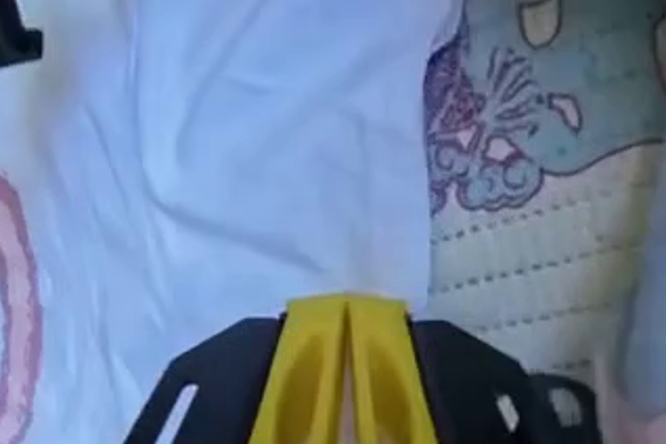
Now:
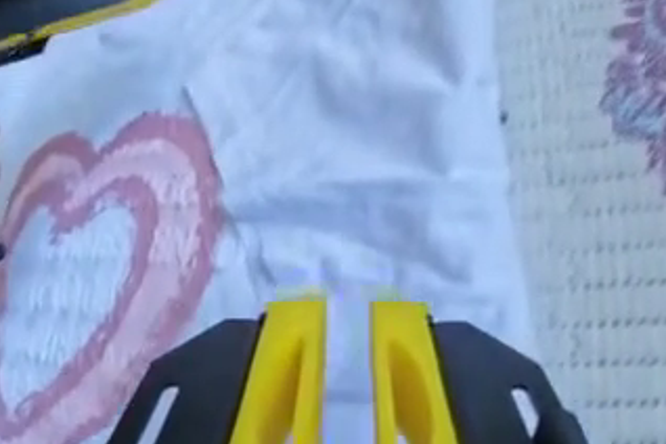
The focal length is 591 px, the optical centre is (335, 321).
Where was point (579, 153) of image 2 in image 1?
[209, 152]
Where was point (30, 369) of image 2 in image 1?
out of view
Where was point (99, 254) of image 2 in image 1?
out of view
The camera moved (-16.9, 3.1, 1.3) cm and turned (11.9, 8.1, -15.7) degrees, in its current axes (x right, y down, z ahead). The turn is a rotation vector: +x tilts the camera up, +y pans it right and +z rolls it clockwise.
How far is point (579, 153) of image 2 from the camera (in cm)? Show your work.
Same point in image 1: (209, 152)
Lens distortion: too large to triangulate
Depth ~ 22.3 cm
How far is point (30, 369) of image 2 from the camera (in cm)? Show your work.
Same point in image 1: out of view, so can't triangulate
Depth ~ 36.5 cm
